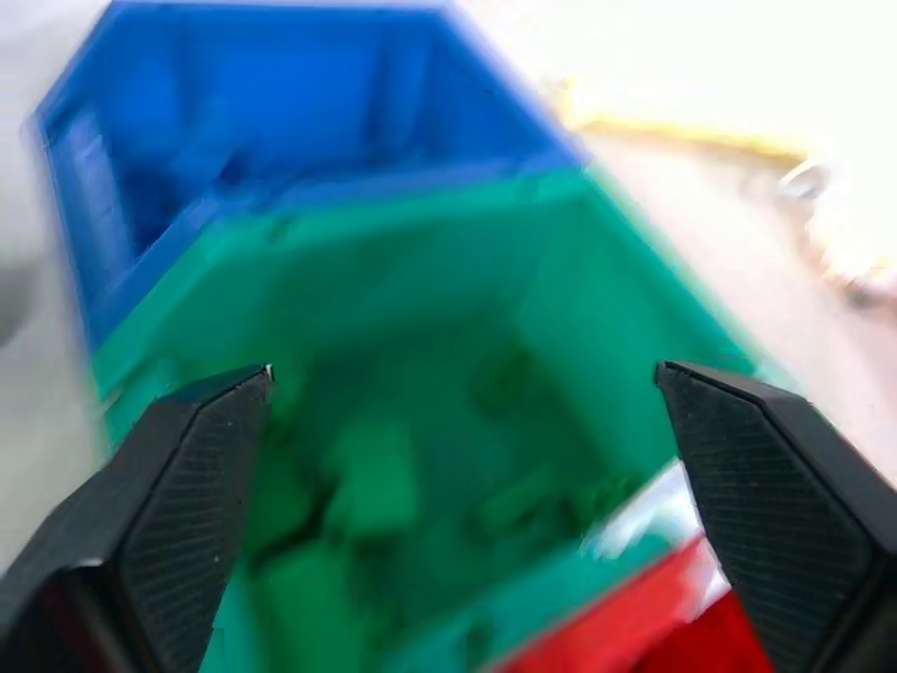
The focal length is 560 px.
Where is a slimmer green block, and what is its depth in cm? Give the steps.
Position in the image: (374, 505)
Edge pixels: (335, 480), (416, 480)
Size in pixels = 416 − 335 = 81 px
True size ≈ 2.5 cm
Distance from the camera = focal length × true size / size in pixels = 560 × 2.5 / 81 = 17.3 cm
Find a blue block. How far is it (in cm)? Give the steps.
Position in the image: (191, 115)
Edge pixels: (56, 194), (475, 35)
Size in pixels = √((475 − 56)² + (194 − 35)²) = 448 px
True size ≈ 18.2 cm
Distance from the camera = focal length × true size / size in pixels = 560 × 18.2 / 448 = 22.8 cm
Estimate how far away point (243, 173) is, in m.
0.25
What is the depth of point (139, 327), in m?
0.14
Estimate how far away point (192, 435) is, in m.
0.07
